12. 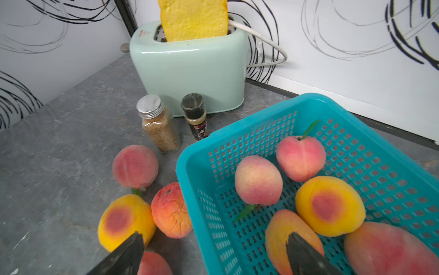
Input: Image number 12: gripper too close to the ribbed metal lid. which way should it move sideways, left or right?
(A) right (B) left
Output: (A)
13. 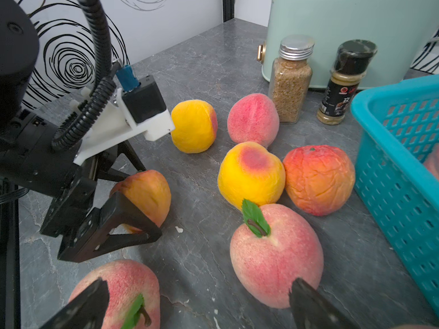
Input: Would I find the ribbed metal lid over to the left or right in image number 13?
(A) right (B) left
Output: (A)
